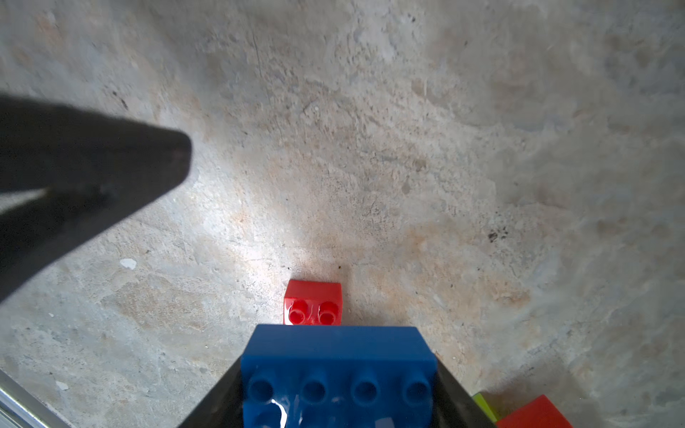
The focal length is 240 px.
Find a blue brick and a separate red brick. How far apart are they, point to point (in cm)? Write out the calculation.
Blue brick: pixel (329, 376), depth ~ 7.2 cm
Separate red brick: pixel (312, 300), depth ~ 13.4 cm
Gap across the image ~ 1.1 cm
Depth gap = 13.4 - 7.2 = 6.2 cm
Straight-line distance = sqrt(gap across the image**2 + depth gap**2) = sqrt(1.1**2 + 6.2**2) = 6.3 cm
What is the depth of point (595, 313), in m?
0.159
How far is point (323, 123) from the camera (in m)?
0.128
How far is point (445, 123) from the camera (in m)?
0.128
